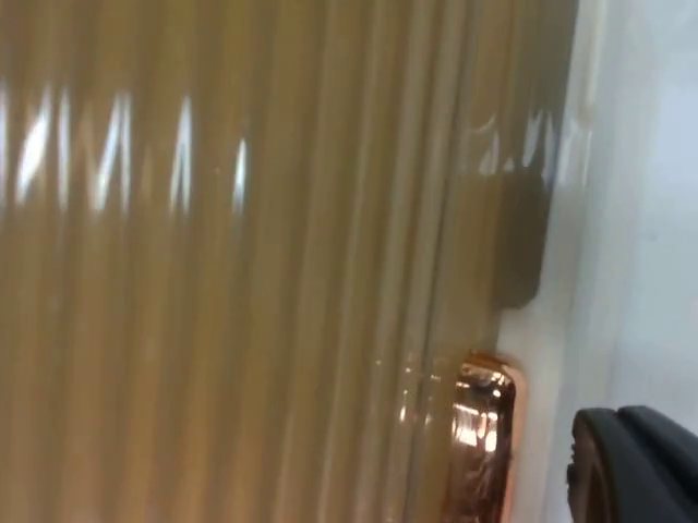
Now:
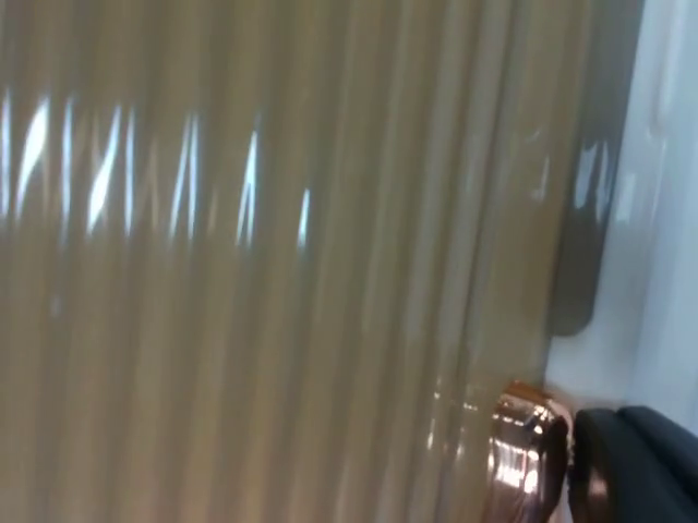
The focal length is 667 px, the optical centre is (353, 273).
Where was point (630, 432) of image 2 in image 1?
on the gripper
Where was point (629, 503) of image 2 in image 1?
on the gripper
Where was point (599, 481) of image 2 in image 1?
on the gripper
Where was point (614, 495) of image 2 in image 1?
on the gripper
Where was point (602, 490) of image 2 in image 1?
on the gripper
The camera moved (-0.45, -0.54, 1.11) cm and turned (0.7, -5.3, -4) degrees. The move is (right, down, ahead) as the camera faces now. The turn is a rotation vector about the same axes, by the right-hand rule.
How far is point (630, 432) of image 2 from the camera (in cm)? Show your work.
Match in image 1: it moves with the camera, so can't triangulate
Depth ≈ 10.6 cm
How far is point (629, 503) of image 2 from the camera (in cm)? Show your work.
Match in image 1: it moves with the camera, so can't triangulate
Depth ≈ 8.6 cm
